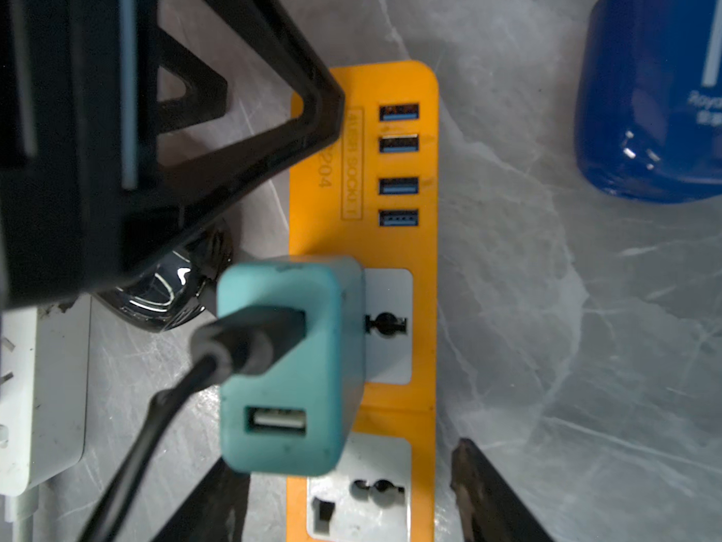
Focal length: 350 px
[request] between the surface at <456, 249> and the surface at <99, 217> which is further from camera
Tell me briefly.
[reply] The surface at <456, 249> is farther.
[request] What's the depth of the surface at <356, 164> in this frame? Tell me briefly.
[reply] That's 11.1 centimeters.
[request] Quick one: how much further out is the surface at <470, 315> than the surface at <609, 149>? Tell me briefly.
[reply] The surface at <470, 315> sits 3.1 centimeters further back.
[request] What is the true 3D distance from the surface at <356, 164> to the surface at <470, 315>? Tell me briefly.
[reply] Best guess: 7.0 centimeters.
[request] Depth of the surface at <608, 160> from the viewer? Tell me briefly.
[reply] The camera is 10.7 centimeters from the surface at <608, 160>.
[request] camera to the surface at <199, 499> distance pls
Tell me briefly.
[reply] Its depth is about 7.3 centimeters.
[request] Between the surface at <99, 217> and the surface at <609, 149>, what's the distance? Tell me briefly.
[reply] About 13.0 centimeters apart.
